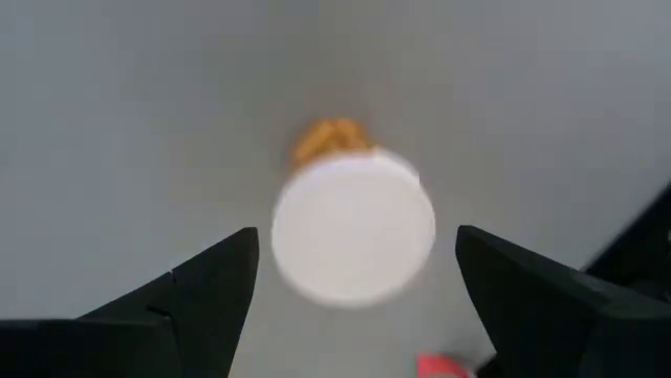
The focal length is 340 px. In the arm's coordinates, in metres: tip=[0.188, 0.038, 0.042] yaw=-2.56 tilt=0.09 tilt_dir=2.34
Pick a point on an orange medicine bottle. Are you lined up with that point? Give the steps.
Orange medicine bottle: at (352, 223)
Going straight down, the gripper lands at: (366, 246)
Gap right in the image ≈ -0.006 m
Gap up in the image ≈ 0.013 m
Image right, in the arm's axes = (cos(yaw), sin(yaw)) = (cos(-2.56), sin(-2.56)) = (-0.836, -0.549)
Image up, in the arm's axes = (-sin(yaw), cos(yaw)) = (0.549, -0.836)
Move = gap right × image right + gap up × image up = -0.006 × (-0.836, -0.549) + 0.013 × (0.549, -0.836) = (0.012, -0.008) m
New position = tip + move = (0.188, 0.038) + (0.012, -0.008) = (0.200, 0.030) m
Distance to move = √(0.012² + (-0.008)²) = 0.014 m
Lined up (within 0.02 m)? 0.014 < 0.02, so yes
